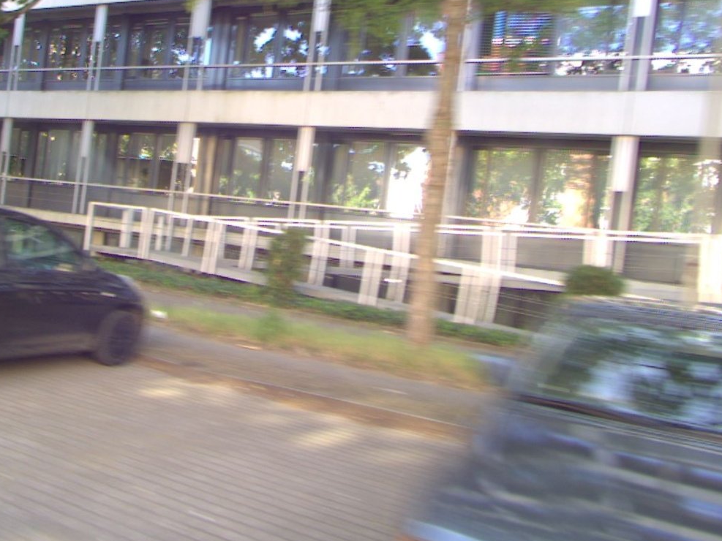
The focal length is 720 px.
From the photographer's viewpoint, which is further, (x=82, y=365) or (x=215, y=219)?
(x=215, y=219)

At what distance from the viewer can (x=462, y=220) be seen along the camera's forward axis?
17.2 meters

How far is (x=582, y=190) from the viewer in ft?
57.6

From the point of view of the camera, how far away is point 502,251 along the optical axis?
16302mm

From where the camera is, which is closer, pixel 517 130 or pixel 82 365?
pixel 82 365

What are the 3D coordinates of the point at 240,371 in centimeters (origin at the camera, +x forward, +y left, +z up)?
(762, 130, -103)

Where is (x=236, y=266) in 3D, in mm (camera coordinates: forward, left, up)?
(17286, 3032, 90)

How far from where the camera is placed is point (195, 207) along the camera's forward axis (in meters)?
21.4

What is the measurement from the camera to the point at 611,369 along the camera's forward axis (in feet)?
14.7

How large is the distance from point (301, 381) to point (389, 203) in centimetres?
1223

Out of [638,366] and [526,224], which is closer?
[638,366]

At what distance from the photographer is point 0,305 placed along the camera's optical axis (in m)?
5.76

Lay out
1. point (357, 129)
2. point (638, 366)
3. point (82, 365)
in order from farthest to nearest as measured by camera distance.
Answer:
point (357, 129)
point (82, 365)
point (638, 366)

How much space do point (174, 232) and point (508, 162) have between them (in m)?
9.18

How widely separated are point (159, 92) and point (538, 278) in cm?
1371

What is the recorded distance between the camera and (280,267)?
13.6 m

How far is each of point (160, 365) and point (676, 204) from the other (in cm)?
1309

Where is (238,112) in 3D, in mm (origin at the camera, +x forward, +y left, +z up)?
(19518, 3394, 4194)

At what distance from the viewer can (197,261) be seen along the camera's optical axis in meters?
17.1

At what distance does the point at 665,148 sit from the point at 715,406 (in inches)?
541

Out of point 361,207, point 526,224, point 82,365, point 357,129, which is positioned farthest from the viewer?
point 361,207

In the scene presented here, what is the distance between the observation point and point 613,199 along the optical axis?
1644 cm

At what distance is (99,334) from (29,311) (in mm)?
996
